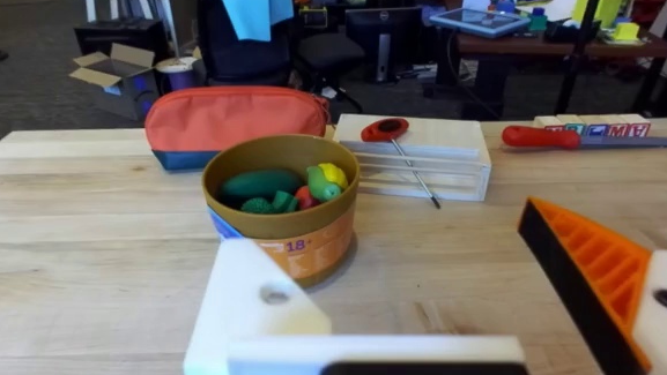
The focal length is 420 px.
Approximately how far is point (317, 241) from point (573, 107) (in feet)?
9.667

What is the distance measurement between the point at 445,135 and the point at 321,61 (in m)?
1.988

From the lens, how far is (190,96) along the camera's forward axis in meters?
0.529

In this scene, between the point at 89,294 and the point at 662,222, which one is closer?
the point at 89,294

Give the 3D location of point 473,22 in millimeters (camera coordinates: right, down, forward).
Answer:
(510, -603, 1538)

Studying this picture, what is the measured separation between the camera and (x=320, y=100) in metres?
0.565

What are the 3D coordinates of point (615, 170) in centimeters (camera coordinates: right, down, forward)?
(36.5, -2.2, 54.9)

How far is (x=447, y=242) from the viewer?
1.426 feet

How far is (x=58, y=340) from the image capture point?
341 millimetres

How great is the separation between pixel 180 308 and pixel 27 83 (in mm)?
3956

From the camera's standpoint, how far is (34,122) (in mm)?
2807

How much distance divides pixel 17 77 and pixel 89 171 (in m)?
3.851

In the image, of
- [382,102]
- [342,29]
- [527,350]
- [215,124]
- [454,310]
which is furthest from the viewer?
[342,29]

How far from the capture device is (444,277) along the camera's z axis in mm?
395

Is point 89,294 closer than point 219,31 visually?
Yes

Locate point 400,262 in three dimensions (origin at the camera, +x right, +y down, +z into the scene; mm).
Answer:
(65, 73, 411)

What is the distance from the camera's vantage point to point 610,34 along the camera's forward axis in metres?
1.414

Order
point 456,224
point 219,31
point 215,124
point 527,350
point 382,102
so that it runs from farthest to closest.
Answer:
point 382,102 → point 219,31 → point 215,124 → point 456,224 → point 527,350

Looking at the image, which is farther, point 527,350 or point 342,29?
point 342,29

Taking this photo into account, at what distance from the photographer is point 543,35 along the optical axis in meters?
1.445

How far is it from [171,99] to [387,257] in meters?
0.334

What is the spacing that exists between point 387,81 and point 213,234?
116.60 inches

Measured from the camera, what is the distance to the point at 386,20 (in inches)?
116.61
